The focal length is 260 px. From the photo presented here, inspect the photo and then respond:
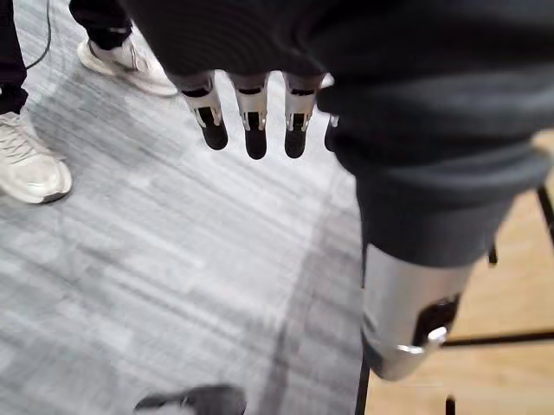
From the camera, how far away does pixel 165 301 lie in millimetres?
573

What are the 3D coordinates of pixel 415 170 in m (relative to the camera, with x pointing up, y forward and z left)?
(0.010, 0.060, -0.030)

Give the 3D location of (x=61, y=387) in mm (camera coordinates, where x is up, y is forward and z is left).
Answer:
(-300, 451, 387)

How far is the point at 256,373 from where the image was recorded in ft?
1.946

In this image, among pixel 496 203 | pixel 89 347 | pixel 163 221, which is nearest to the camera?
pixel 496 203

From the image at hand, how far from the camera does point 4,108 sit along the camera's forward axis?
0.528 meters

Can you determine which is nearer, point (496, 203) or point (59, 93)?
point (496, 203)

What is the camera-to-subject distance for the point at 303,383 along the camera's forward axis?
62.8 cm

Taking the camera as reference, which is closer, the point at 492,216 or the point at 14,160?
the point at 492,216

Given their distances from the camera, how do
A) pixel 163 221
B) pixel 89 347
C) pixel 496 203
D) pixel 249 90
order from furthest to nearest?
pixel 163 221, pixel 89 347, pixel 249 90, pixel 496 203

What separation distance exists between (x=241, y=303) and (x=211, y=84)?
0.595 meters

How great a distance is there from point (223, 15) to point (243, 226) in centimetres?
68.2

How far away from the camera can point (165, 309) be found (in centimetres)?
56.6

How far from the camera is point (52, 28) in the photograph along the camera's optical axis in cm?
73.5

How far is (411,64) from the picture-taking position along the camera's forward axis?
4.8cm

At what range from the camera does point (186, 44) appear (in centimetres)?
7.3

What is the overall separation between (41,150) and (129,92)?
29.3 centimetres

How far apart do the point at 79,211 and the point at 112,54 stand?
1.477ft

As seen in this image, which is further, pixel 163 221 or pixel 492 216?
pixel 163 221

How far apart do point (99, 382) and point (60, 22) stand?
3.159 feet

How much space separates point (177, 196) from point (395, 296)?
67.6 centimetres

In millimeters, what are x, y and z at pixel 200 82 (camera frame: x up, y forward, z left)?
(55, 109, 35)

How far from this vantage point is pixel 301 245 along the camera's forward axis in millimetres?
799
